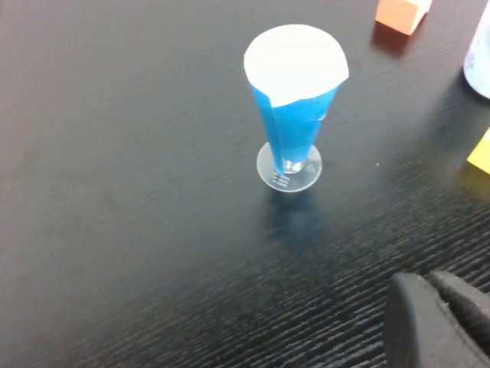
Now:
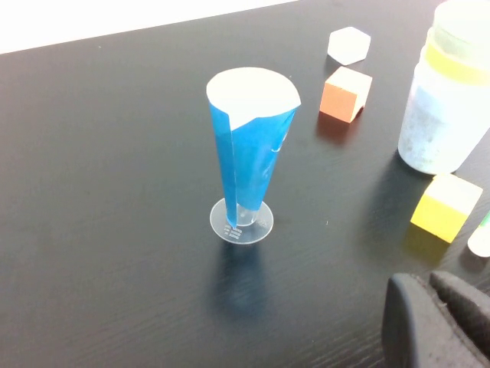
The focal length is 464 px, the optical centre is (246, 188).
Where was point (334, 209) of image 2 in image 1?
[386, 148]
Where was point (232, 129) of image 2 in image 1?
[274, 107]
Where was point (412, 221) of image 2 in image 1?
[469, 160]
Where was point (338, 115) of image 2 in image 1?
[396, 26]
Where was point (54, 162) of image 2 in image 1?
[102, 106]
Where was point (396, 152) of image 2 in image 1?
[460, 71]
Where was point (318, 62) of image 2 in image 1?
out of view
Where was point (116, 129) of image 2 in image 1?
[158, 61]
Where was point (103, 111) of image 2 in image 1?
[143, 39]
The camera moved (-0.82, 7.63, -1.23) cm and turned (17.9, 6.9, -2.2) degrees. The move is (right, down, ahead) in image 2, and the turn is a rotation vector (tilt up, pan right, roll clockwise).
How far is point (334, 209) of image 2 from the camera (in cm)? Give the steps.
Match in image 1: (386, 148)
Lens distortion: small
With the camera's turn undone = (386, 148) rotated by (-17.9, -6.9, 2.2) degrees = (328, 298)
Disparity in y = 298 − 209 = 89 px
Pixels from centre = 298 − 188 = 110 px
Depth = (focal length × move down − pixels from centre × move ahead) / disparity = (464 × 7.63 − 110 × (-1.23)) / 89 = (3540.32 − (-135.3)) / 89 = 3675.62 / 89 = 41.3 cm
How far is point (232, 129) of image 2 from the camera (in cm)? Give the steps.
Match in image 1: (274, 107)
Lens distortion: small
With the camera's turn undone = (274, 107) rotated by (-17.9, -6.9, 2.2) degrees = (218, 253)
Disparity in y = 253 − 129 = 124 px
Pixels from centre = 253 − 188 = 65 px
Depth = (focal length × move down − pixels from centre × move ahead) / disparity = (464 × 7.63 − 65 × (-1.23)) / 124 = (3540.32 − (-79.95)) / 124 = 3620.27 / 124 = 29.2 cm
